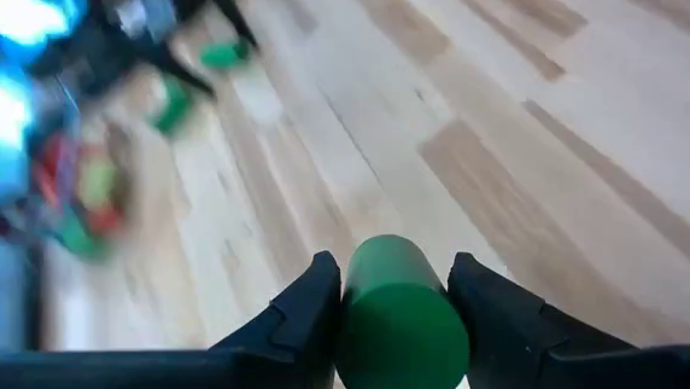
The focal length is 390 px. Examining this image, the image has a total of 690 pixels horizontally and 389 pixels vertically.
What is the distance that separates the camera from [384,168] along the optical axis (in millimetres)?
355

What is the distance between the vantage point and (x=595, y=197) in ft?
0.873

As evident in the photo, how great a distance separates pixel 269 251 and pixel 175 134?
251 millimetres

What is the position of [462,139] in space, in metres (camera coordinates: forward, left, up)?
(0.331, -0.100, 0.047)

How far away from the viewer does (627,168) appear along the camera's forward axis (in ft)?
0.866

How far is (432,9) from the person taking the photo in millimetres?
407

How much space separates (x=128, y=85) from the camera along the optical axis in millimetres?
638

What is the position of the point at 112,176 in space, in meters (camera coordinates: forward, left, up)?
(0.509, 0.299, 0.022)

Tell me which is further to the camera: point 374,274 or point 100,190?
point 100,190

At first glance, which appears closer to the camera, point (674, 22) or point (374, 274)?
point (374, 274)

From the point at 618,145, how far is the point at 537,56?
10.5cm

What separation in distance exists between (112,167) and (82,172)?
0.037 m

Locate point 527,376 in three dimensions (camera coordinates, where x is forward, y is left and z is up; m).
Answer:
(0.062, -0.030, -0.030)

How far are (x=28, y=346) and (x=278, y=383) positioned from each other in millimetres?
579

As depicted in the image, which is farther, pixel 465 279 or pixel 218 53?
pixel 218 53

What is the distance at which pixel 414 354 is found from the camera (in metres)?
0.083

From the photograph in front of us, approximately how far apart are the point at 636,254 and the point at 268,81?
0.407m

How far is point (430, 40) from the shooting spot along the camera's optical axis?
0.392 m

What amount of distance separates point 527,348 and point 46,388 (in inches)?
2.49

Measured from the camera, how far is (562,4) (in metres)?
0.339

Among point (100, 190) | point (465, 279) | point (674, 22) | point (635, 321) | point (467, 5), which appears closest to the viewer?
point (465, 279)

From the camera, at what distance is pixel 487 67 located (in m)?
0.348

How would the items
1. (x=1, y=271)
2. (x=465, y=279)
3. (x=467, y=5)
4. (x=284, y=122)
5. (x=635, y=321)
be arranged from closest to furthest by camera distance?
(x=465, y=279) < (x=635, y=321) < (x=467, y=5) < (x=284, y=122) < (x=1, y=271)
